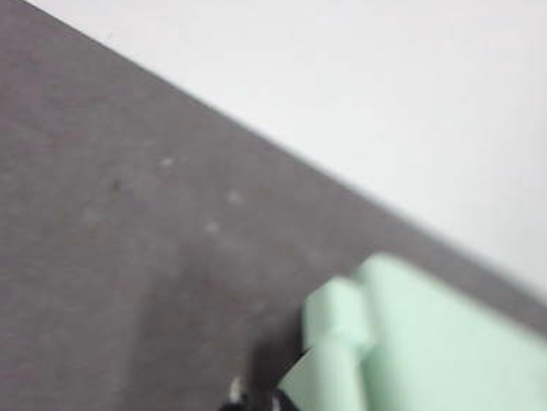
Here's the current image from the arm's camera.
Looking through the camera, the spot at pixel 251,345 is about 38.5 centimeters away.
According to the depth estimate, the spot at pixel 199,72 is 70.7 centimeters from the camera.
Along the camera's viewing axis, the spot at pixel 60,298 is 32.8 centimeters out.
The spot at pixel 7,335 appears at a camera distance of 28.9 centimeters.
